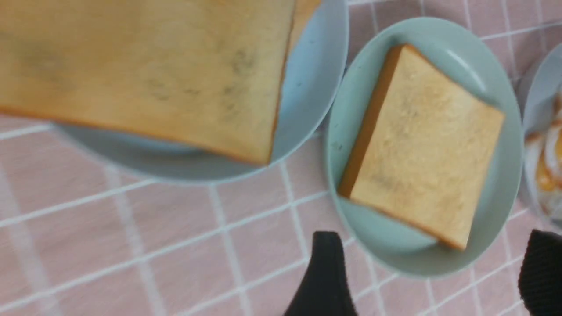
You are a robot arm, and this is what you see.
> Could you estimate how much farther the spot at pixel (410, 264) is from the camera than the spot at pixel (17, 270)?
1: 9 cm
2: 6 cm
1
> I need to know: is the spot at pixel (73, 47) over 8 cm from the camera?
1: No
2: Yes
2
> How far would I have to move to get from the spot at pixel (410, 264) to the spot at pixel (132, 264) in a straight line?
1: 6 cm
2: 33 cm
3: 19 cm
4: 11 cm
3
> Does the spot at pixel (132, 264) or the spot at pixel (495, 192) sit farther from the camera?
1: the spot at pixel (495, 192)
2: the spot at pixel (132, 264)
1
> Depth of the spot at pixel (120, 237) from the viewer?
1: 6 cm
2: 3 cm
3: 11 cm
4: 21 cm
4
